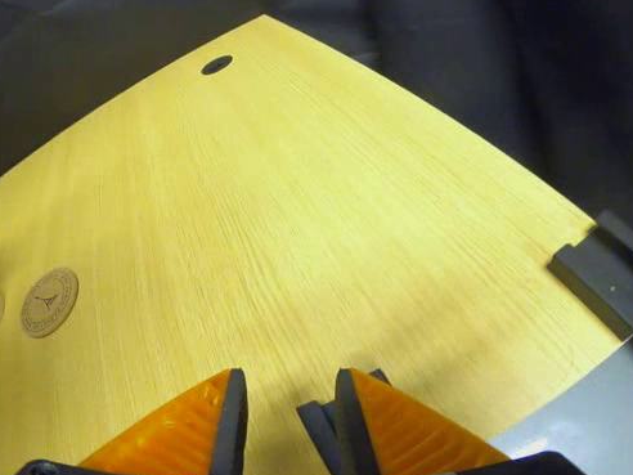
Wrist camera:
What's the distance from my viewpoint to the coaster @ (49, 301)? 35 centimetres or so.
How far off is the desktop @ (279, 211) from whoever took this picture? Maybe 32 centimetres.
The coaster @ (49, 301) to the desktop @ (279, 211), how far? About 26 centimetres, straight-line.
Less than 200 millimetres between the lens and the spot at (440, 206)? no
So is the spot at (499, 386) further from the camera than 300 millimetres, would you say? no
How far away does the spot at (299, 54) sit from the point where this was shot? About 48 centimetres from the camera.
